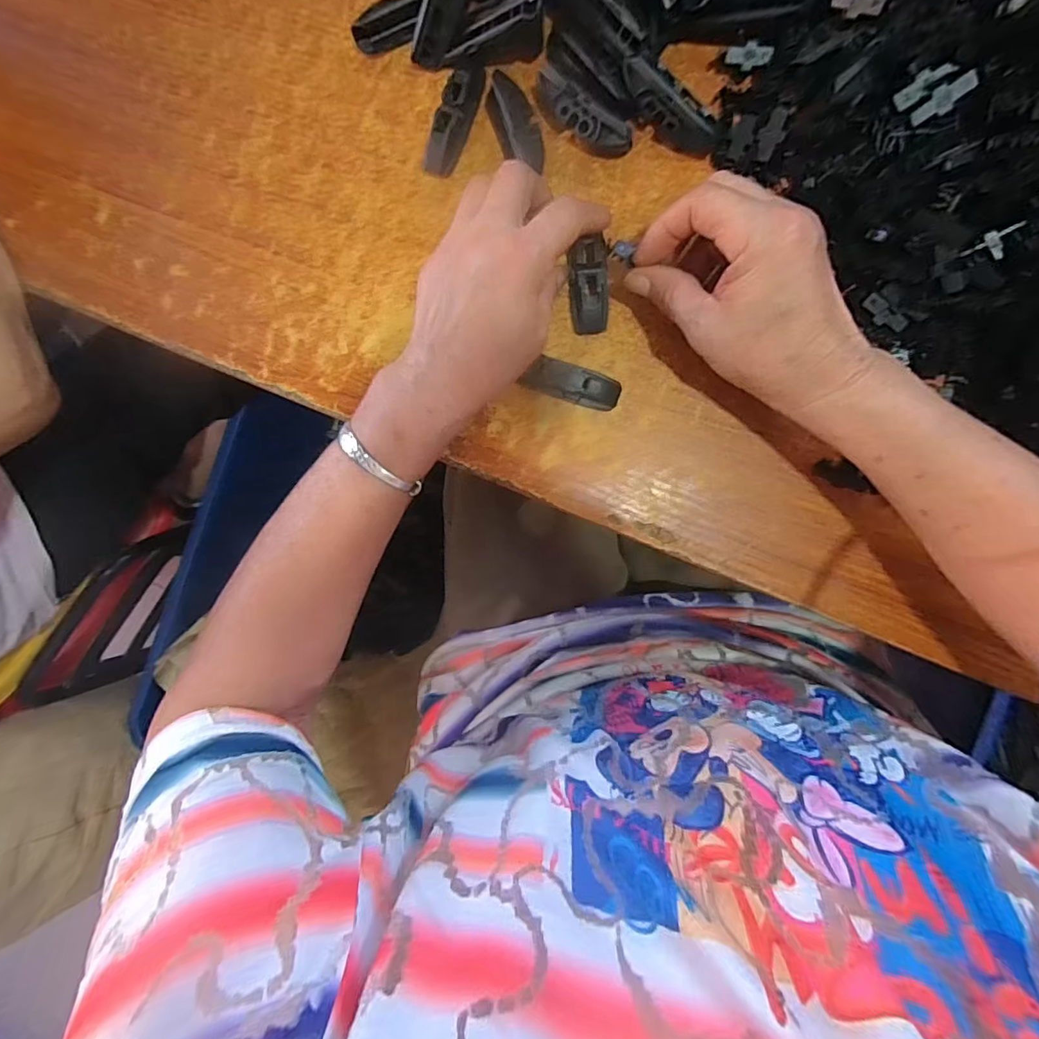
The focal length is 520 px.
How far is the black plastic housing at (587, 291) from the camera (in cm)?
32.3
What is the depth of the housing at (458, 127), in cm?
33.2
